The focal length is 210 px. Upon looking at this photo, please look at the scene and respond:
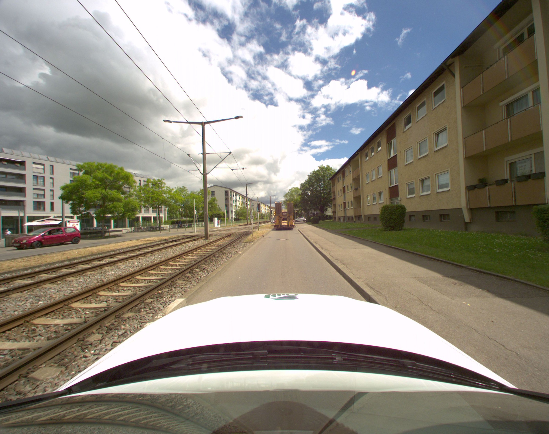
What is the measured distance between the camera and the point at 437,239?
351 inches

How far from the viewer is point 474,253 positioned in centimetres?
619

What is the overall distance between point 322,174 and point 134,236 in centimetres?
4018

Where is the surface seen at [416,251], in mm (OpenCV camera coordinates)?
(4818, 1210, 7160)

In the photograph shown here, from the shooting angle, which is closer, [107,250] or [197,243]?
[107,250]

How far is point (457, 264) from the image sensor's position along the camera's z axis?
205 inches

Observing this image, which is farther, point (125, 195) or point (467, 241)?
point (125, 195)

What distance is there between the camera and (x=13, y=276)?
668 centimetres

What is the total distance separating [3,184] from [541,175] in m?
72.9

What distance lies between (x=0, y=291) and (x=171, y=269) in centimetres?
412

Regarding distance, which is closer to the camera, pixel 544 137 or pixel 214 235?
pixel 544 137

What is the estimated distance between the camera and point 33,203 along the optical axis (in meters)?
44.5

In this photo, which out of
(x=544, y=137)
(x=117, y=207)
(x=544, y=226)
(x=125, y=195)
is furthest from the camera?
(x=125, y=195)

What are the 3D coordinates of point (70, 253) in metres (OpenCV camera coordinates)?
(-10.72, 1.91, 10.57)

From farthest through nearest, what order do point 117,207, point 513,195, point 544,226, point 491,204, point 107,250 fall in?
point 117,207, point 107,250, point 491,204, point 513,195, point 544,226

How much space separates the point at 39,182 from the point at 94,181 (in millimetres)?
43937

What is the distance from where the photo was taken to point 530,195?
8.28 metres

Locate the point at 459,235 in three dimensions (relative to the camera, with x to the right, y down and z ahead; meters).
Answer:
(8.13, 0.90, 9.25)

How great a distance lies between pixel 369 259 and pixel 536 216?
4.42m

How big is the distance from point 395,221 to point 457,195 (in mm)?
3507

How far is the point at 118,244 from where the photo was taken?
14284mm

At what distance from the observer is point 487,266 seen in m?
4.84

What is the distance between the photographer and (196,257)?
969cm
